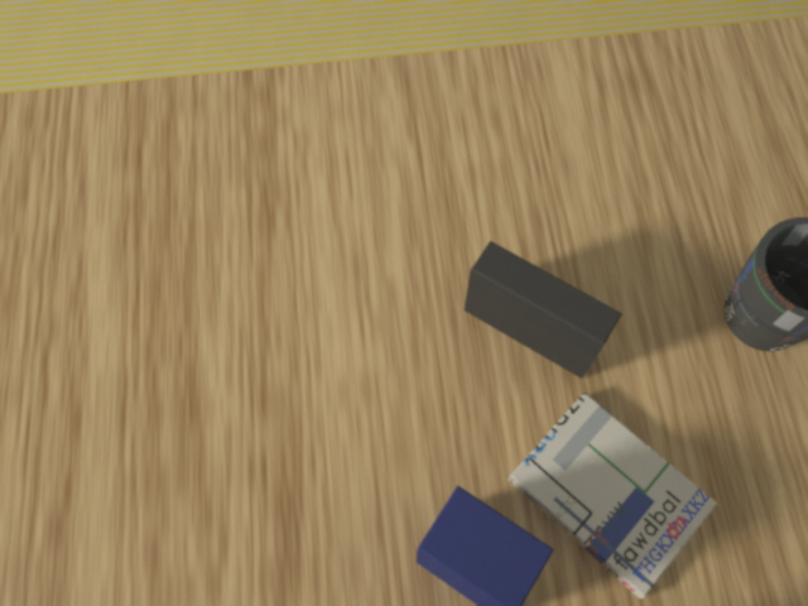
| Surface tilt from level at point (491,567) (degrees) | 0° |
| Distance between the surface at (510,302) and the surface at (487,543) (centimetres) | 10.2 centimeters |
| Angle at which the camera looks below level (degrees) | 67° |
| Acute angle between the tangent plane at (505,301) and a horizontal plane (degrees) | 90° |
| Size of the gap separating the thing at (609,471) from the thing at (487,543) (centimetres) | 1.9 centimeters |
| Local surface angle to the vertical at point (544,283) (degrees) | 90° |
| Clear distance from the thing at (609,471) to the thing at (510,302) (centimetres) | 0.8 centimeters |
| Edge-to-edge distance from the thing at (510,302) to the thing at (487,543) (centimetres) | 8.0 centimeters |
